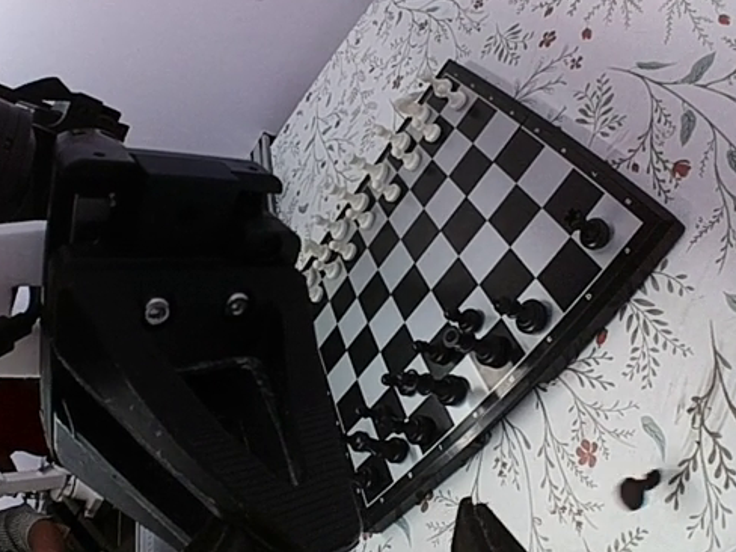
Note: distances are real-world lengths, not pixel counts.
dist the spot at pixel column 130, row 258 to the spot at pixel column 121, row 487? Reply in plain English.
=> 56 mm
Tell me how far it is between the spot at pixel column 205, row 118 and the spot at pixel column 346, row 481. Reply in plain English.
=> Around 820 mm.
Depth of the spot at pixel column 205, row 118 from the viewer? Reply in plain English.
=> About 814 mm.
For this photo, is the spot at pixel column 451, row 451 or the spot at pixel column 121, row 487 closer to the camera? Reply in plain English.
=> It looks like the spot at pixel column 121, row 487 is nearer.
Estimate, in the real 3D scene, the distance from the spot at pixel column 85, row 463 to the spot at pixel column 186, row 254. Reply in plain English.
=> They're about 62 mm apart.
Find the depth of the spot at pixel column 346, row 481. Reply in plain English.
=> Around 104 mm.
distance camera the spot at pixel column 85, row 463
Reply in plain English.
=> About 113 mm.
